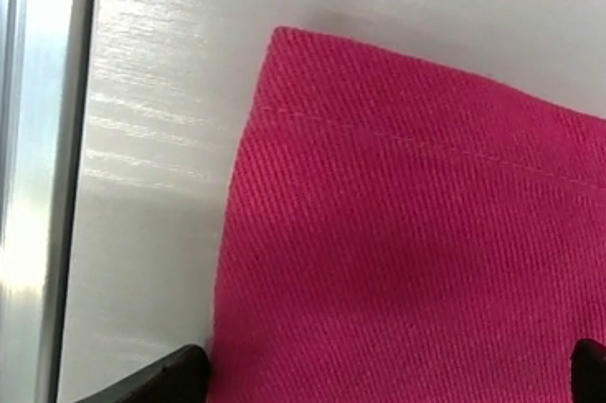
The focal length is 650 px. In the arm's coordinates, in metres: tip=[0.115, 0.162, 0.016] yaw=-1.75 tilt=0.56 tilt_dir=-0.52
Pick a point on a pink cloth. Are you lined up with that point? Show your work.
Pink cloth: at (436, 227)
Spot straight below the gripper: (374, 340)
Offset right in the image ≈ 0.014 m
Offset up in the image ≈ 0.028 m
Image right, in the arm's axes = (cos(yaw), sin(yaw)) = (cos(-1.75), sin(-1.75)) = (-0.178, -0.984)
Image up, in the arm's axes = (-sin(yaw), cos(yaw)) = (0.984, -0.178)
Move = offset right × image right + offset up × image up = 0.014 × (-0.178, -0.984) + 0.028 × (0.984, -0.178) = (0.025, -0.019) m
Goal = tip + move = (0.115, 0.162) + (0.025, -0.019) = (0.140, 0.143) m
Distance to move = √(0.025² + (-0.019)²) = 0.031 m
Lined up (within 0.02 m)? 0.031 ≥ 0.02, so no
